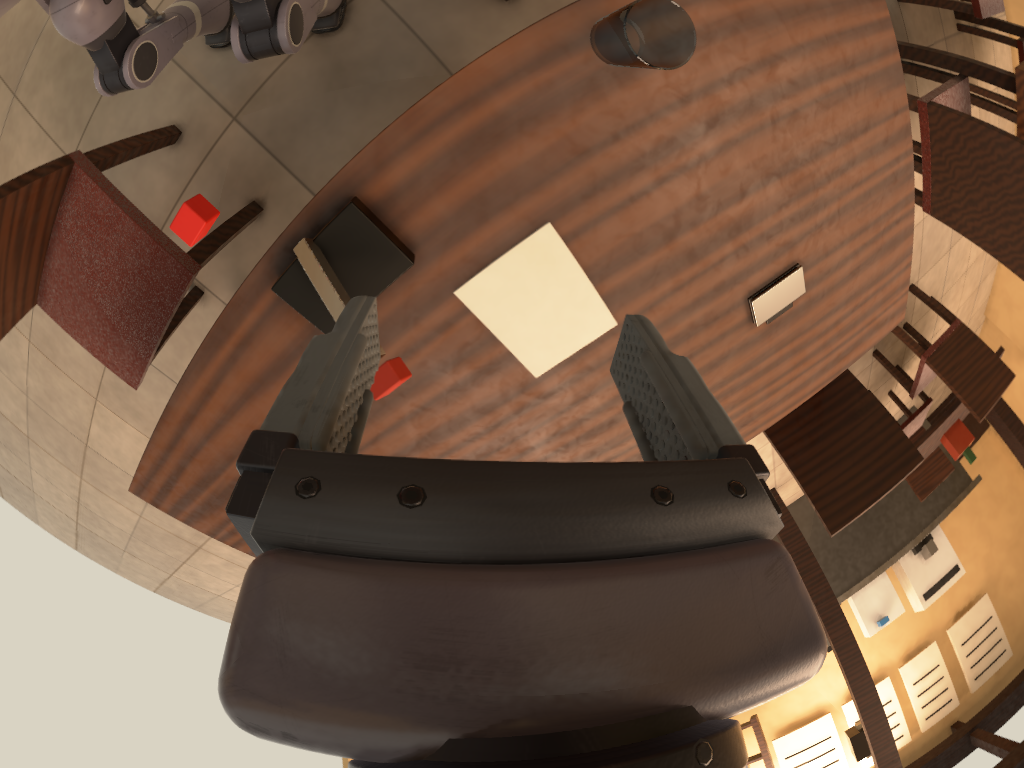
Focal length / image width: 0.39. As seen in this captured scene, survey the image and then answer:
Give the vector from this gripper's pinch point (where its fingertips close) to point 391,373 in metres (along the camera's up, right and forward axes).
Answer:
(-0.010, -0.098, 0.175)

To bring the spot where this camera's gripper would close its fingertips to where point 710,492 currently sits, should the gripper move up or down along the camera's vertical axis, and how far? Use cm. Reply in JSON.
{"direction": "down", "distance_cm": 4.0}

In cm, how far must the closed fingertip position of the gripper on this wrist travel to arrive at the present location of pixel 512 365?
35.9

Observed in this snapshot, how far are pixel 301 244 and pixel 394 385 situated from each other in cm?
16.5

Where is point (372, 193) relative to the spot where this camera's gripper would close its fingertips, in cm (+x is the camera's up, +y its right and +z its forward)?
(16.6, -13.1, 18.7)

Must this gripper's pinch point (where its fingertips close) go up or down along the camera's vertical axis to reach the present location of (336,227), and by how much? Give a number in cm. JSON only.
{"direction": "up", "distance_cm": 12.8}

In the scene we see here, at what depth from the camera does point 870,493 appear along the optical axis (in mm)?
882

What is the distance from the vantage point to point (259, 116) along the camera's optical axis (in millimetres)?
743

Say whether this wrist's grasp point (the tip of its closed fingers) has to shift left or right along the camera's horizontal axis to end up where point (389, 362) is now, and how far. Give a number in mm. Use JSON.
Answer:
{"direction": "left", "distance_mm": 100}

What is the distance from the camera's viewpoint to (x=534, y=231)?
397mm

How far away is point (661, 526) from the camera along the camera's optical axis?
0.060m

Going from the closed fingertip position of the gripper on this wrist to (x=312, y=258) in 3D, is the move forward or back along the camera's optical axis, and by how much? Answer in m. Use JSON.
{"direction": "forward", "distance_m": 0.171}

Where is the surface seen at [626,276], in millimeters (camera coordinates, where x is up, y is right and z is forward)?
(129, 137, 452)

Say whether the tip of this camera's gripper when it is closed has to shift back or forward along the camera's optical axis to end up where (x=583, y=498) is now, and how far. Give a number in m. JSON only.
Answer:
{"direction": "back", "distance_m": 0.088}

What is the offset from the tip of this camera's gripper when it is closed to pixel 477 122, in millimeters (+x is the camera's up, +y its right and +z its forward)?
(223, -28, 160)

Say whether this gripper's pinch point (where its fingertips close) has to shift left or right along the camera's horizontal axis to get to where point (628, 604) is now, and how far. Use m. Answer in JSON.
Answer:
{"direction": "right", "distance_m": 0.020}

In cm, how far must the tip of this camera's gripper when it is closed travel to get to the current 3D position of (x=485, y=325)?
31.4

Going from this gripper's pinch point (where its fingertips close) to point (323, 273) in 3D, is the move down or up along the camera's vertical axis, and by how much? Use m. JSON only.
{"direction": "up", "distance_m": 0.081}
